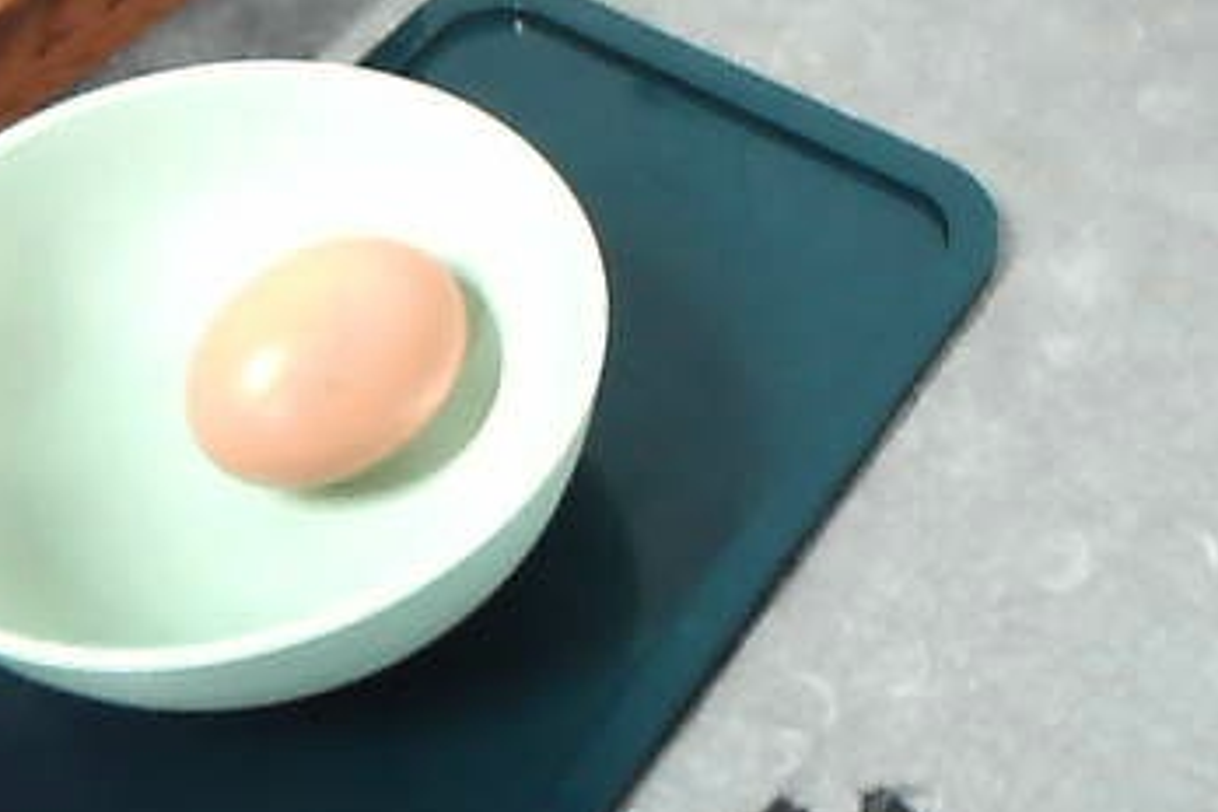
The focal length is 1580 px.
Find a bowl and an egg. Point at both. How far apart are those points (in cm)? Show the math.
Bowl: at (12, 474), depth ≈ 30.4 cm
Egg: at (330, 358), depth ≈ 30.1 cm
Offset across the image ≈ 6.5 cm
Depth offset = 30.4 - 30.1 = 0.3 cm
Distance = √(offset across the image² + depth offset²) = √(6.5² + 0.3²) = 6.5 cm
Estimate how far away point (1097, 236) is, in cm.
38.3
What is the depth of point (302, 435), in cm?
29.9
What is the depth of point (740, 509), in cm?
33.1
